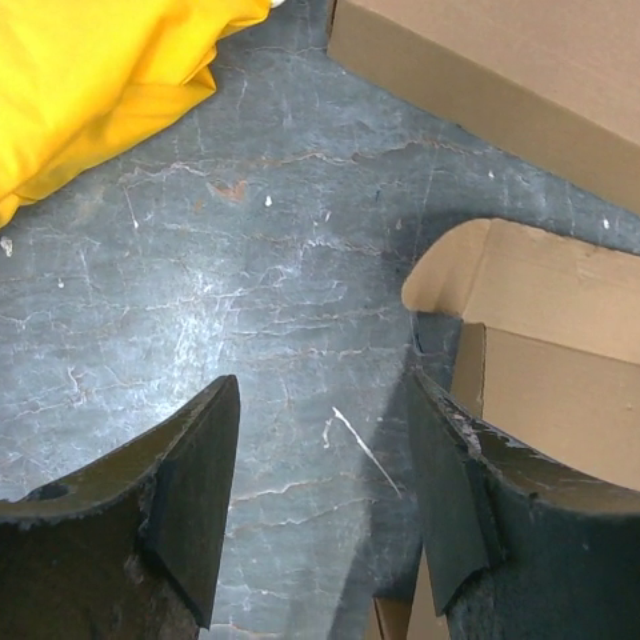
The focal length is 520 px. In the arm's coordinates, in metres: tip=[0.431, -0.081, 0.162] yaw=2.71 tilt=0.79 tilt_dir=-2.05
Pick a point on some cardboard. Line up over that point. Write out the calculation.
Cardboard: pixel (616, 94)
Going straight down, the gripper lands at: (306, 329)
Gap right in the picture ≈ 0.133 m
Gap up in the picture ≈ 0.108 m
Picture right, in the arm's axes = (cos(yaw), sin(yaw)) = (cos(2.71), sin(2.71)) = (-0.908, 0.418)
Picture up, in the arm's axes = (-sin(yaw), cos(yaw)) = (-0.418, -0.908)
Move = gap right · picture right + gap up · picture up = 0.133 · (-0.908, 0.418) + 0.108 · (-0.418, -0.908) = (-0.166, -0.042) m
Target = tip + move = (0.431, -0.081) + (-0.166, -0.042) = (0.265, -0.123) m
Distance to move = √((-0.166)² + (-0.042)²) = 0.171 m
Lined up to begin with (within 0.02 m)? 0.171 ≥ 0.02, so no
